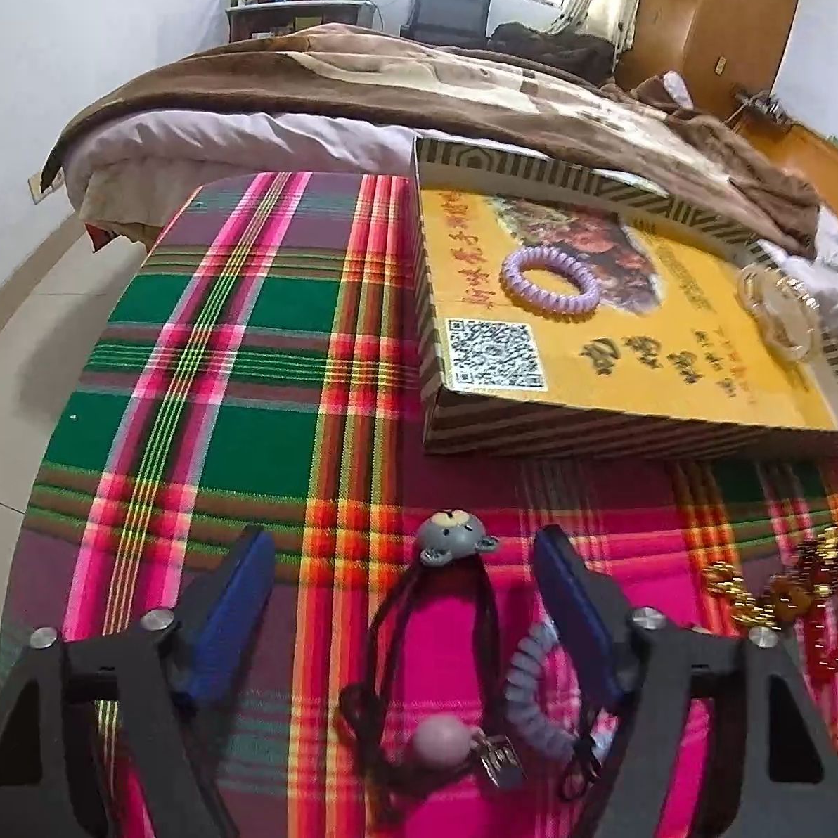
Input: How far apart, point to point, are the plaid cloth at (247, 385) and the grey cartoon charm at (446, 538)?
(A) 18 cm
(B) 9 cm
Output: (B)
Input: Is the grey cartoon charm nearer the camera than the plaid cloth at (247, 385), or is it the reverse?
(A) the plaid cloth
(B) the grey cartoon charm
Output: (B)
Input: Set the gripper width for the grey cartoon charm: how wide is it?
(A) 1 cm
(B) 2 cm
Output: (B)
